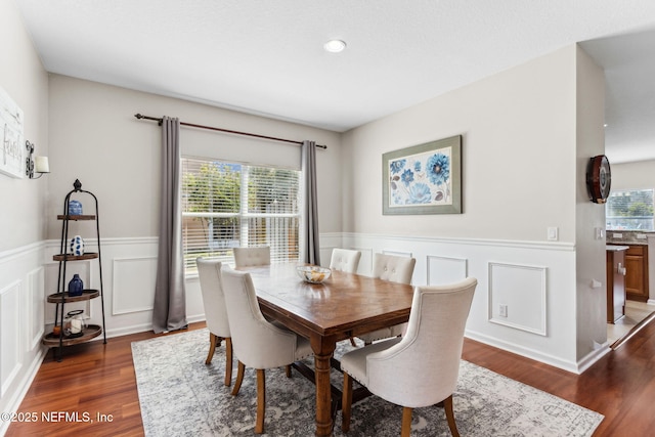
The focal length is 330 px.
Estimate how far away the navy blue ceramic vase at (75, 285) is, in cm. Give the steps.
Edge pixels: (75, 273), (75, 296)
True size ~ 21.0 cm
Size in the image = 296 - 273 = 23 px
Depth = focal length * true size / size in the image = 330 * 21.0 / 23 = 301.3 cm
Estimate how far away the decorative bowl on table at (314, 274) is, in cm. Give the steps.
Edge pixels: (296, 268), (331, 273)
True size ~ 28.4 cm
Size in the image = sqrt((331 - 296)**2 + (273 - 268)**2) = 35 px
Depth = focal length * true size / size in the image = 330 * 28.4 / 35 = 267.8 cm
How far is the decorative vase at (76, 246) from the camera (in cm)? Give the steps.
Edge pixels: (77, 235), (77, 256)
True size ~ 19.2 cm
Size in the image = 256 - 235 = 21 px
Depth = focal length * true size / size in the image = 330 * 19.2 / 21 = 301.7 cm
